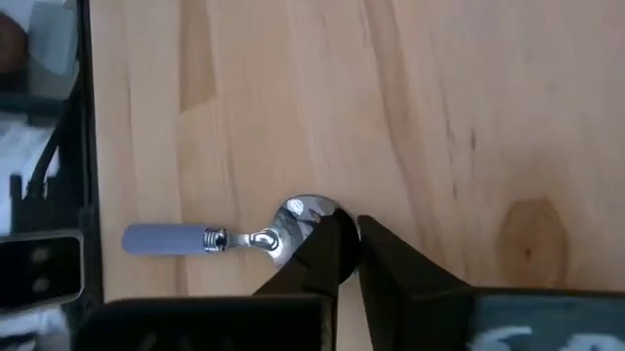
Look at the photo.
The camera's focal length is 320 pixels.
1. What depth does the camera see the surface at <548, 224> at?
8.4 centimetres
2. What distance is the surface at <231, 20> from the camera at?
15.3 centimetres
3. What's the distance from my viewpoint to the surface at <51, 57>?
26.8 centimetres
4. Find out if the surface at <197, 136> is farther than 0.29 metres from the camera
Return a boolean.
False
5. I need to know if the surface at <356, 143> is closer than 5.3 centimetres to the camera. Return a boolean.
False
